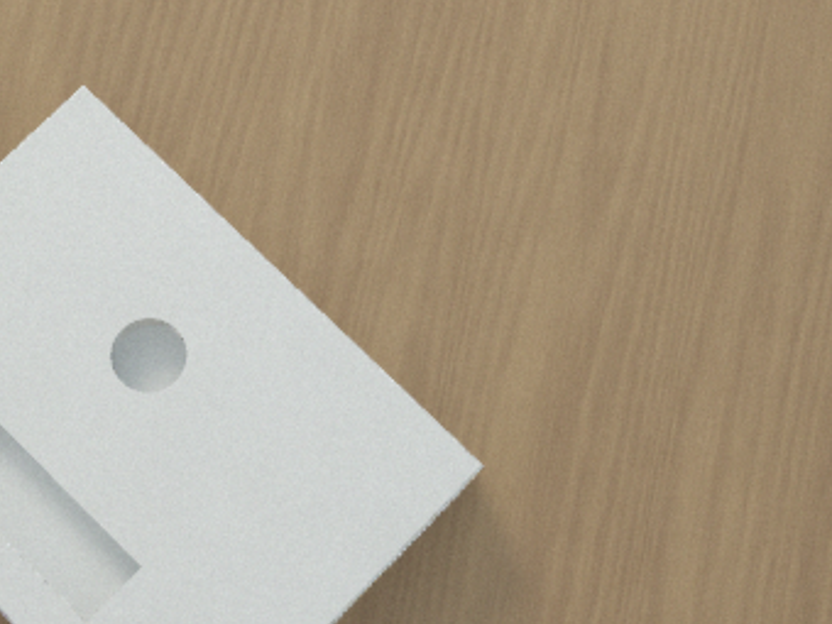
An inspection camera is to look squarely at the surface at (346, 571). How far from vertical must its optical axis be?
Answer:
0 deg
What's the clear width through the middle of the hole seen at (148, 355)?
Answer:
1.3 centimeters
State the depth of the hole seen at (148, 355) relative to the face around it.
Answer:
0.6 centimeters
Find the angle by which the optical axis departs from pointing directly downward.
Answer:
14 deg
